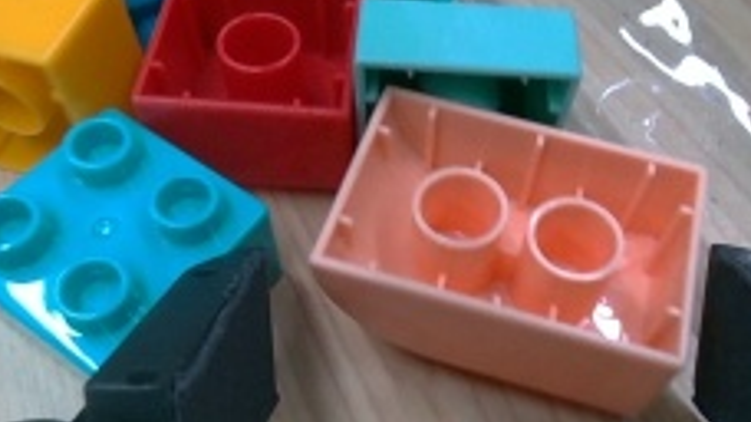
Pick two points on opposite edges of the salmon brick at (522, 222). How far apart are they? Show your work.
Real size ≈ 3.6 cm
Endpoints: (481, 374), (548, 130)
Size in pixels = √((548 - 481)² + (374 - 130)²) = 253 px
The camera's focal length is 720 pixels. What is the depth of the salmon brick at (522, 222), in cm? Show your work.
Depth = focal length · real size / size in pixels = 720 · 3.6 / 253 = 10.2 cm
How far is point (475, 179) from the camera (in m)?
0.098
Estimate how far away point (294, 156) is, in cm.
11.4
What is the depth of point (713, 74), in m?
0.143
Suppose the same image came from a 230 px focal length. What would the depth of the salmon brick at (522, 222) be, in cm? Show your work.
Depth = focal length · real size / size in pixels = 230 · 3.6 / 253 = 3.3 cm
